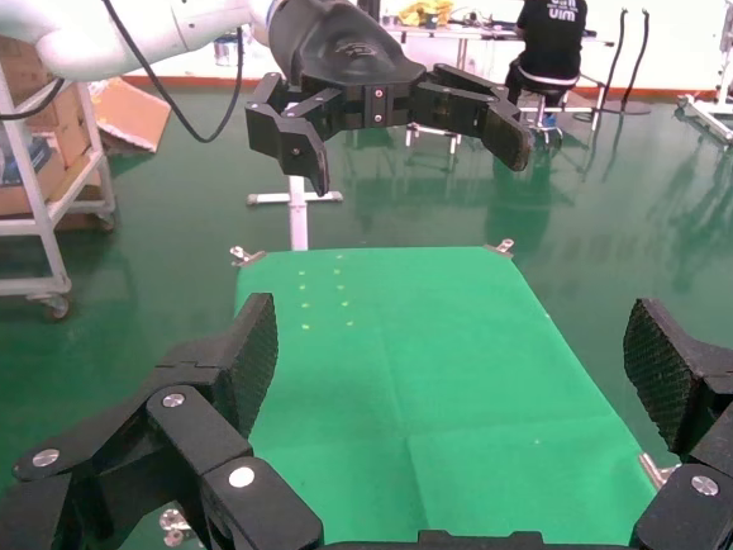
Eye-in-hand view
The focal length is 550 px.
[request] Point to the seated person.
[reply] x=551, y=34
